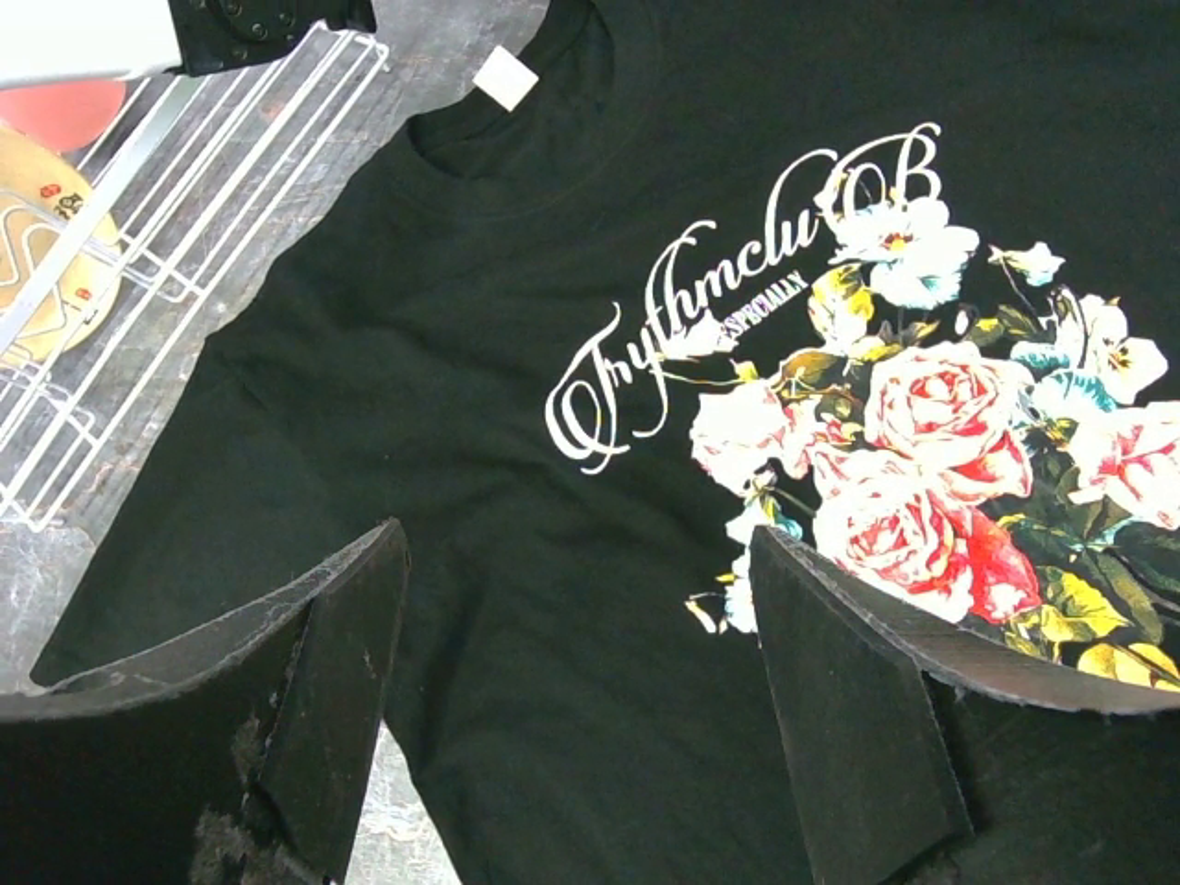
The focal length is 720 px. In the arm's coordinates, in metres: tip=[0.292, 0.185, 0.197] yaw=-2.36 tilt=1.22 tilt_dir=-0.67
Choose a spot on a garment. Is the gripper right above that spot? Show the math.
Garment: at (463, 369)
Where the gripper would land: (709, 623)
Gap right in the image ≈ -0.120 m
Gap up in the image ≈ 0.136 m
Image right, in the arm's axes = (cos(yaw), sin(yaw)) = (cos(-2.36), sin(-2.36)) = (-0.710, -0.704)
Image up, in the arm's axes = (-sin(yaw), cos(yaw)) = (0.704, -0.710)
Move = gap right × image right + gap up × image up = -0.120 × (-0.710, -0.704) + 0.136 × (0.704, -0.710) = (0.181, -0.012) m
Target = tip + move = (0.292, 0.185) + (0.181, -0.012) = (0.473, 0.173) m
Distance to move = √(0.181² + (-0.012)²) = 0.181 m
Lined up (within 0.02 m)? 0.181 ≥ 0.02, so no
